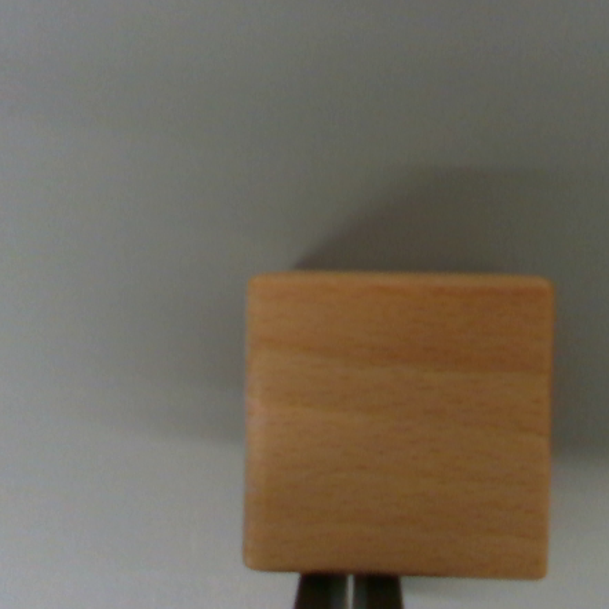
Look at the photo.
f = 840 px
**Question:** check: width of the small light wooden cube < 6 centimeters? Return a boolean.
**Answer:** True

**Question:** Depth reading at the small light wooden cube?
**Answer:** Roughly 12.0 centimeters

